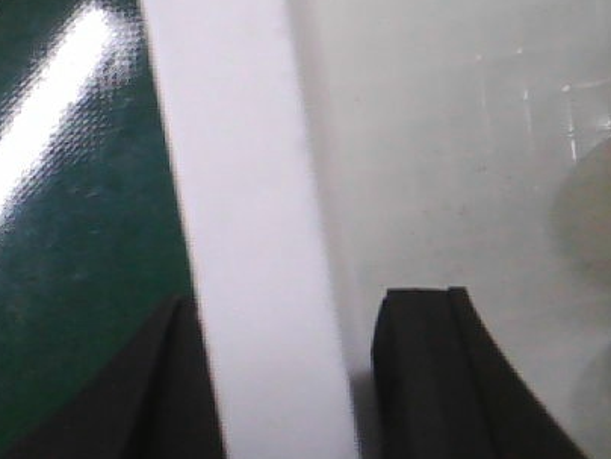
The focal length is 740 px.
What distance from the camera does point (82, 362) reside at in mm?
400

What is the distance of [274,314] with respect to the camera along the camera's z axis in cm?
8.3

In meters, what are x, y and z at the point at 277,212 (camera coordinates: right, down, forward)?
(-0.003, -0.002, 0.084)

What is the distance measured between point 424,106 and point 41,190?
0.228 metres

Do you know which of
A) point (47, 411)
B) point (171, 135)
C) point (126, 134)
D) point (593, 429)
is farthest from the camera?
point (126, 134)

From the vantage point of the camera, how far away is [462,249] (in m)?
0.311

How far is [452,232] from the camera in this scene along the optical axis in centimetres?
31.0

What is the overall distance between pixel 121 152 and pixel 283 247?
36.1cm

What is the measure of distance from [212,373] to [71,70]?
395mm

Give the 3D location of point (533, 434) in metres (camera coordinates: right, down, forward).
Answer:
(0.023, 0.020, 0.078)

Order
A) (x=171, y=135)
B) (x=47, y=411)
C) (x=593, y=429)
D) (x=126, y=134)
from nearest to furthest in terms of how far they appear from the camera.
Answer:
(x=171, y=135) < (x=593, y=429) < (x=47, y=411) < (x=126, y=134)

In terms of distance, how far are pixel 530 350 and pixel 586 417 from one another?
32mm

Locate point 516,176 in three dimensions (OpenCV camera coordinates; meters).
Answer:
(0.087, -0.022, 0.310)

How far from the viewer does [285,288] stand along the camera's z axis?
0.084 meters

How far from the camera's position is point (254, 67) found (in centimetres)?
8.3

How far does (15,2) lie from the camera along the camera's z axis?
0.452m

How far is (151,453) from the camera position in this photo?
81mm

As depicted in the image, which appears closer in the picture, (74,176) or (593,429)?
(593,429)

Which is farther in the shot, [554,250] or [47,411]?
[47,411]

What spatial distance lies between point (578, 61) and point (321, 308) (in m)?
0.260

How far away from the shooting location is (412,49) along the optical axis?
12.10 inches

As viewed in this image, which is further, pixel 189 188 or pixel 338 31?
pixel 338 31

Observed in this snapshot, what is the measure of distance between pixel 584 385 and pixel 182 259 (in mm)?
212
